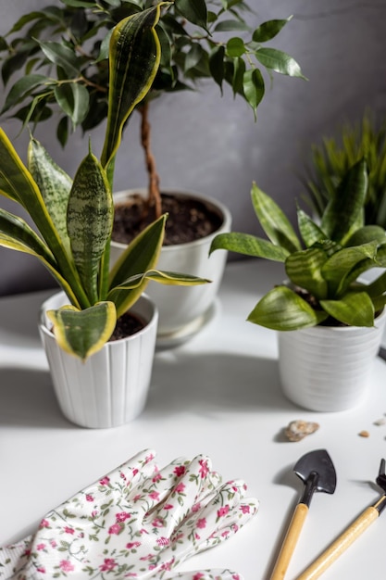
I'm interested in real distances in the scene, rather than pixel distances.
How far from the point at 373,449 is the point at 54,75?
25.6 inches

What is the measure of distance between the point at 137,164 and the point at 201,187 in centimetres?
12

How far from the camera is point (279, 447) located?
84 centimetres

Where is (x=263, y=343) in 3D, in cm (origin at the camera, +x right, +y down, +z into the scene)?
(10, 8, 104)

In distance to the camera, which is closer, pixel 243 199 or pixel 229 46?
pixel 229 46

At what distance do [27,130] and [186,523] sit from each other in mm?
591

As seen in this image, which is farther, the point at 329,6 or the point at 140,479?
the point at 329,6

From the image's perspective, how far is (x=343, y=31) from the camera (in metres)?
1.15

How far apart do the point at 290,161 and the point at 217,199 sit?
14cm

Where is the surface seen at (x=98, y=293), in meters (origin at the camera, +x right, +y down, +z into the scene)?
(-0.11, 0.00, 0.84)

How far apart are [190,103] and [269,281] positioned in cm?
31

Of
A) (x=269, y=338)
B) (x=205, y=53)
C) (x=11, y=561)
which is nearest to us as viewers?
(x=11, y=561)

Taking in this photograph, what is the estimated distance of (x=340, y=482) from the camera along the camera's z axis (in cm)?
79

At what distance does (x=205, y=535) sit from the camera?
0.70m

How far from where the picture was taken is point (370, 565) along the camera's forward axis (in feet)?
2.28

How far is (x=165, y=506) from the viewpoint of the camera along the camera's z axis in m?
0.73

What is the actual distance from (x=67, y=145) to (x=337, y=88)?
456 mm

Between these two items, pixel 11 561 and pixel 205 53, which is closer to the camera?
pixel 11 561

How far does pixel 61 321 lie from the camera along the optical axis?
0.65 metres

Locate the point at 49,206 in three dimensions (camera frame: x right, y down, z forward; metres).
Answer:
(-0.16, -0.09, 0.81)

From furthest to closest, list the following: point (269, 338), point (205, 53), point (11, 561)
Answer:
1. point (269, 338)
2. point (205, 53)
3. point (11, 561)

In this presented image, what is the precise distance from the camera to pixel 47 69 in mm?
1011

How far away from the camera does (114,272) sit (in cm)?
88
